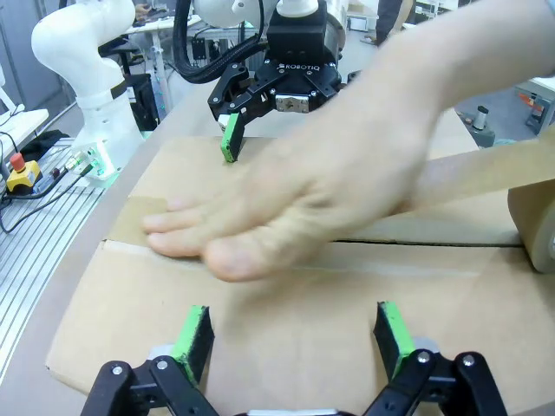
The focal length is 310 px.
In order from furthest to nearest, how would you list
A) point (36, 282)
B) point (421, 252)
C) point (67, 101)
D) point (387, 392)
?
point (67, 101) → point (36, 282) → point (421, 252) → point (387, 392)

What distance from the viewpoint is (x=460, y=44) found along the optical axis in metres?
0.118

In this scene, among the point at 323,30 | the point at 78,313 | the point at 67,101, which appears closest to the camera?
the point at 78,313

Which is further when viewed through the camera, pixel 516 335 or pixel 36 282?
pixel 36 282

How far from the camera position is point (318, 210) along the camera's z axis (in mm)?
139

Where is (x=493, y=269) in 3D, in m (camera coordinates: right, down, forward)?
(0.138, 0.034, 0.165)

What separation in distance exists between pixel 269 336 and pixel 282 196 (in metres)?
0.067

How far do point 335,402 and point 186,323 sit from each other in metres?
0.073

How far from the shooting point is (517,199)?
0.181 meters

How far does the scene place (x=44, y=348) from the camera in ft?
0.778

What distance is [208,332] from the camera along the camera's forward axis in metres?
0.132

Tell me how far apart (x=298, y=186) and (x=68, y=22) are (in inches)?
21.45

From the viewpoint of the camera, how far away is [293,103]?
0.285 meters

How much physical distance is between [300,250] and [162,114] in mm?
2281

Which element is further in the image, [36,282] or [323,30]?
[36,282]

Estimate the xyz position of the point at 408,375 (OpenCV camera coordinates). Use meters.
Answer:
(0.042, 0.051, 0.085)

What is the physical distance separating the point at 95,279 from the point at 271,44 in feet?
0.823

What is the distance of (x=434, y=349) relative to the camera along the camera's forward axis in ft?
0.325

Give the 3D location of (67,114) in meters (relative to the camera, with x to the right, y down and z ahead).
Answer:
(-2.250, -1.077, 2.677)

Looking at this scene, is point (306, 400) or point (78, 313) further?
point (78, 313)

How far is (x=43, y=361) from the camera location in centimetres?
22.7

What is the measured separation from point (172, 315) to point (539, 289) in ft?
0.742

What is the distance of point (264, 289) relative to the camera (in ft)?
0.531
